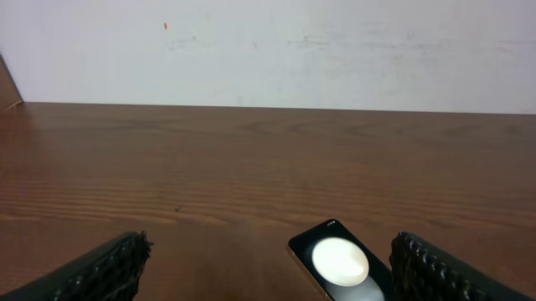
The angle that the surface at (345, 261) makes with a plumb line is 90°.
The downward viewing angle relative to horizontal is 32°.
